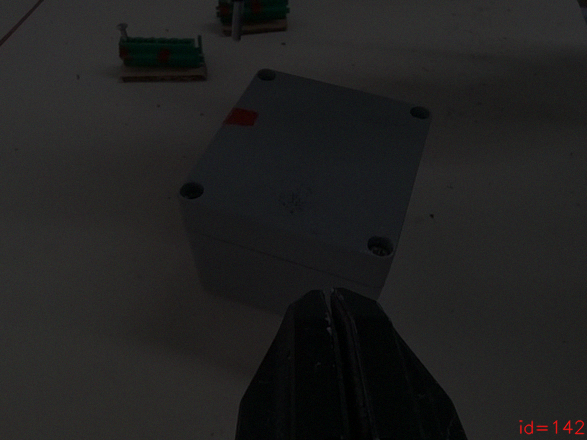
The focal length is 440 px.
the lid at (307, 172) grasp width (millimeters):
69
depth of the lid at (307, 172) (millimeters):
145
